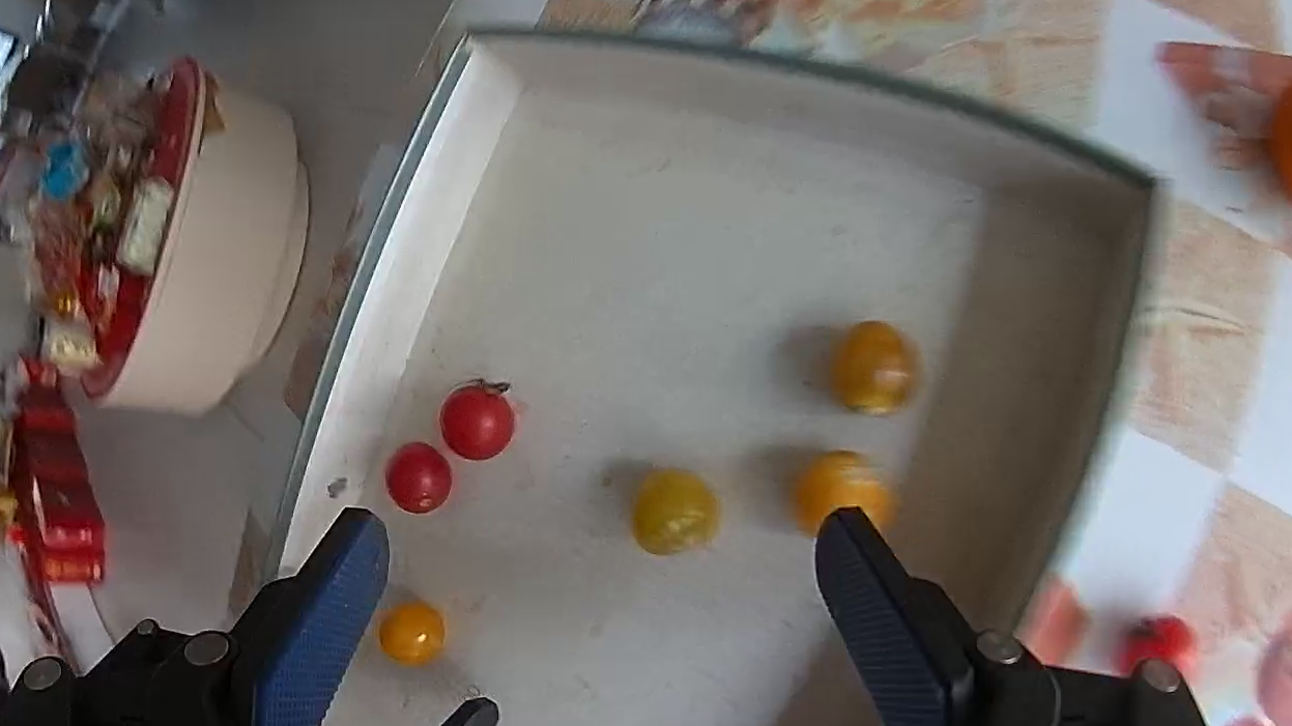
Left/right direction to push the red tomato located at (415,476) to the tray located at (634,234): right.
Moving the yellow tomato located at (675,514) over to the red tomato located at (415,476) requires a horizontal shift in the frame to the left.
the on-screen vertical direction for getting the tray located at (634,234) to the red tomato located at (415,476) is down
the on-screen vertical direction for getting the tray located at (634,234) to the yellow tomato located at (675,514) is down
